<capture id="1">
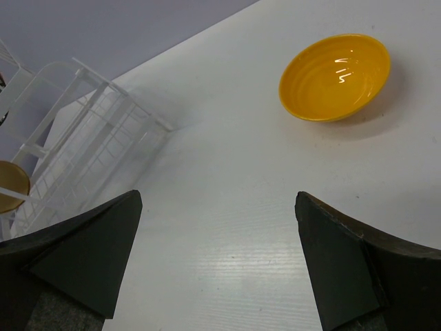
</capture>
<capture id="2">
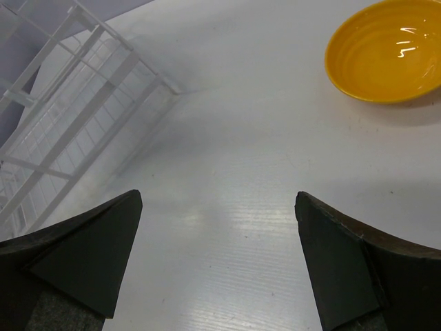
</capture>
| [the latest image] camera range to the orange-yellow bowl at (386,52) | 30.7 centimeters |
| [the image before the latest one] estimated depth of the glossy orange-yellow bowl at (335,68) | 35.6 centimeters |
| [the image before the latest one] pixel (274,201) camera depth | 34.9 centimeters |
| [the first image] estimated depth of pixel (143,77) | 66.9 centimeters |
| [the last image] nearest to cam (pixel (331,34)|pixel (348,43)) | Pixel (348,43) |
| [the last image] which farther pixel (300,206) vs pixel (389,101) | Pixel (389,101) |
